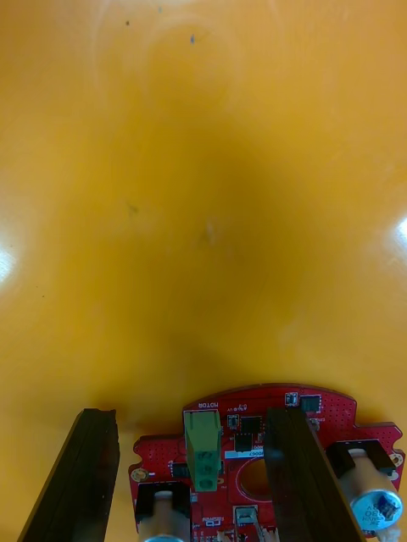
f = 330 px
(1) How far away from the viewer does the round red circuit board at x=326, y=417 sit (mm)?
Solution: 103 mm
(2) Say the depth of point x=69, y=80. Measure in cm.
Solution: 6.4 cm
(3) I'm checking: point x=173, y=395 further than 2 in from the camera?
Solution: yep
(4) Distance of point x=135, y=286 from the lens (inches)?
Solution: 3.3 in
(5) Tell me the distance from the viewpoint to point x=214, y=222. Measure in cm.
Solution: 7.7 cm
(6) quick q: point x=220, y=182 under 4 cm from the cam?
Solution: nope
